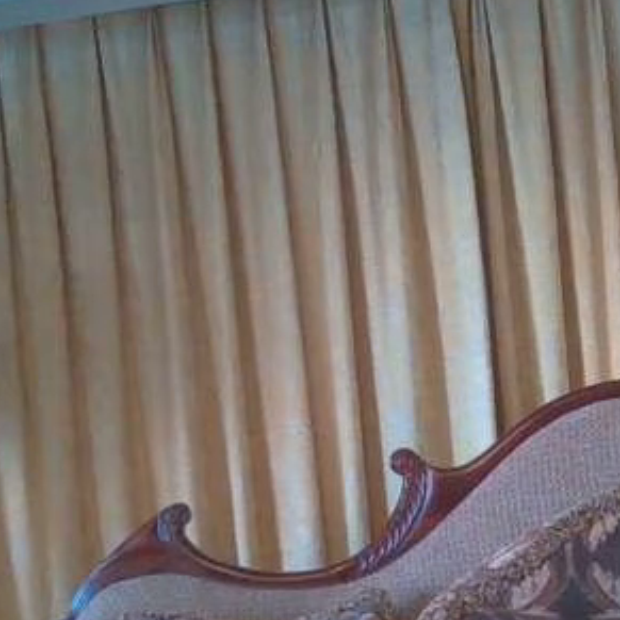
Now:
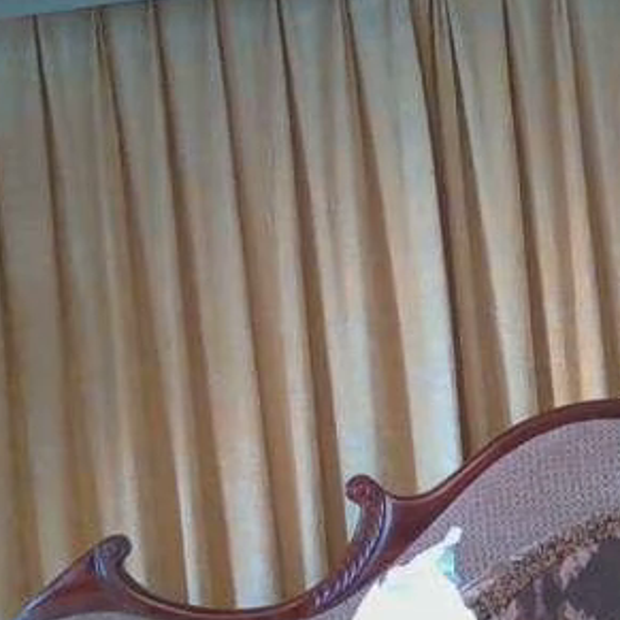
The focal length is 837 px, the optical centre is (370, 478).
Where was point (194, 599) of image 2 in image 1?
[245, 563]
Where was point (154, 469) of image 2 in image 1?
[207, 444]
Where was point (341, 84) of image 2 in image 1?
[384, 79]
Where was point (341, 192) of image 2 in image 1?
[383, 182]
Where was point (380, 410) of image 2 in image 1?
[419, 389]
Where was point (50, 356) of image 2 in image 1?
[109, 339]
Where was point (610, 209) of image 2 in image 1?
out of view
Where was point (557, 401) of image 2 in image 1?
[587, 380]
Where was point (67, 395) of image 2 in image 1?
[125, 375]
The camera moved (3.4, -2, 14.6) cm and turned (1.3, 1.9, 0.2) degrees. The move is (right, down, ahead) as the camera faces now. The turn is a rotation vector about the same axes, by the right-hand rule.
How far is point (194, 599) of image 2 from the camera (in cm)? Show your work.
In image 1: (245, 563)
Lens distortion: small
Without the rotation = (245, 563) rotated by (-1.3, -1.9, -0.2) degrees = (216, 583)
Parallax in x = 216 - 194 = 22 px
Pixels from centre = 216 - 370 = -154 px
Depth = (focal length · move right - pixels from centre · move ahead) / parallax = (837 · 3.4 - (-154) · 14.6) / 22 = (2845.8 - (-2248.4)) / 22 = 5094.2 / 22 = 231.6 cm
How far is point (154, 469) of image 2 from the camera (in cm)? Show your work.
In image 1: (207, 444)
Lens distortion: small
Without the rotation = (207, 444) rotated by (-1.3, -1.9, -0.2) degrees = (178, 463)
Parallax in x = 178 - 154 = 24 px
Pixels from centre = 178 - 370 = -192 px
Depth = (focal length · move right - pixels from centre · move ahead) / parallax = (837 · 3.4 - (-192) · 14.6) / 24 = (2845.8 - (-2803.2)) / 24 = 5649 / 24 = 235.4 cm
